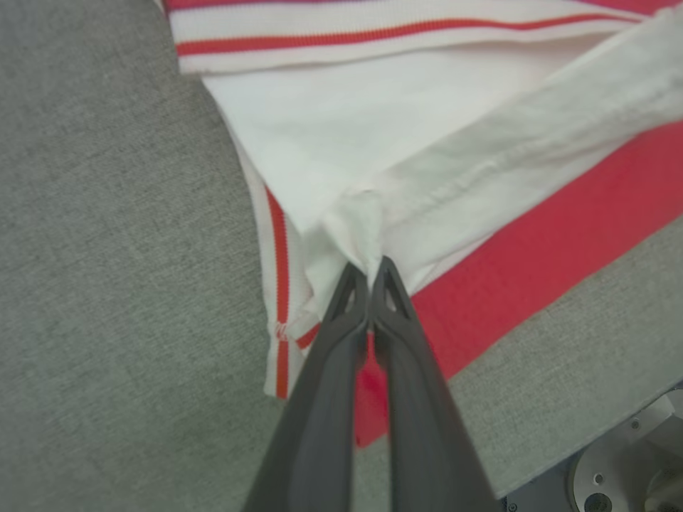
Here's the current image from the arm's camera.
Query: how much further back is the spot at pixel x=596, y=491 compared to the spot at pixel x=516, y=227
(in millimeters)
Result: The spot at pixel x=596, y=491 is more remote from the camera than the spot at pixel x=516, y=227 by 208 mm.
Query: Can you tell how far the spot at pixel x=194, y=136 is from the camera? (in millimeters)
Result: By my estimate, the spot at pixel x=194, y=136 is 118 mm from the camera.
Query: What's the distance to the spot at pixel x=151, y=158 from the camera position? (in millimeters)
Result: The depth at the spot at pixel x=151, y=158 is 118 mm.
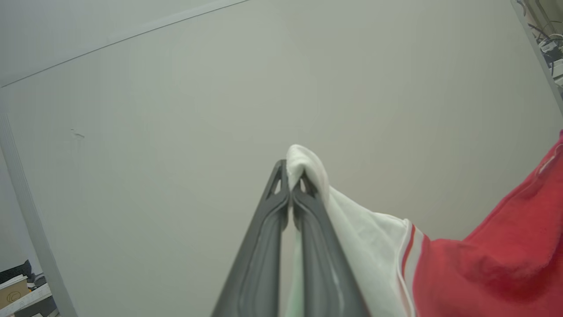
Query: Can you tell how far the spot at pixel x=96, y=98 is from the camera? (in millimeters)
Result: By my estimate, the spot at pixel x=96, y=98 is 398 mm from the camera.
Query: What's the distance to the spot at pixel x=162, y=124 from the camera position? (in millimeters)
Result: The depth at the spot at pixel x=162, y=124 is 398 mm.
